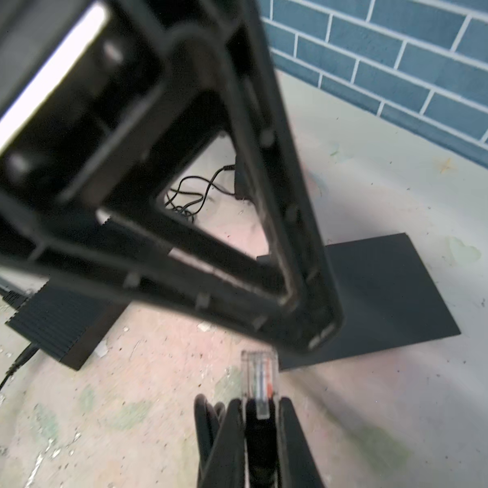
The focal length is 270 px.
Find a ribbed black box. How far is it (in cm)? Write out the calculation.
Pixel: (57, 327)
Edges: (36, 292), (101, 340)
Apparent span = sqrt((101 - 36)^2 + (340 - 292)^2) = 81 px
True span: about 7.1 cm
Distance from the camera = focal length * true span / apparent span = 270 * 7.1 / 81 = 23.7 cm
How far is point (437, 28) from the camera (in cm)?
35.5
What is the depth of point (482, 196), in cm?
35.1
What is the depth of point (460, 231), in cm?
32.3
